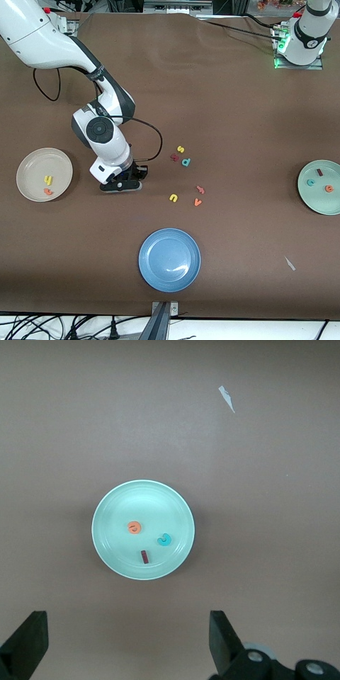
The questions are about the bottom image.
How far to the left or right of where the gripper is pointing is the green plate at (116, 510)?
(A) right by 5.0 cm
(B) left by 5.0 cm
(B)
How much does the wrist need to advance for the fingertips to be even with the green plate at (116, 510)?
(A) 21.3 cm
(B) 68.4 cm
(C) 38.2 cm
(C)
